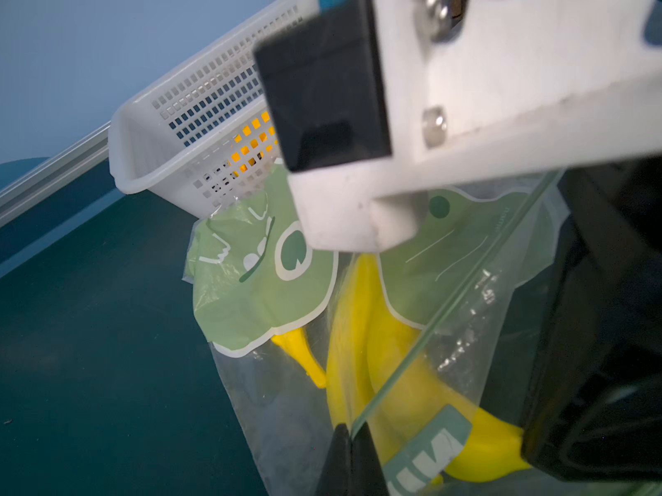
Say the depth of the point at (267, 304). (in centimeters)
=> 19.1
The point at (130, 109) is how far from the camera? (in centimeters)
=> 38.9
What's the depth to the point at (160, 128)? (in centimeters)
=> 41.6
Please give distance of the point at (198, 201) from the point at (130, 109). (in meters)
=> 0.206
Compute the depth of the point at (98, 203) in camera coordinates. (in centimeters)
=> 48.1
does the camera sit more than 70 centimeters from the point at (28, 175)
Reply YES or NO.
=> NO
